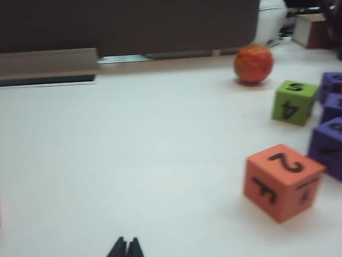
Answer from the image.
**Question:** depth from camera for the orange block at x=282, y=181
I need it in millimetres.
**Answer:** 244

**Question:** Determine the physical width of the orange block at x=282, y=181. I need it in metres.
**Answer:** 0.078

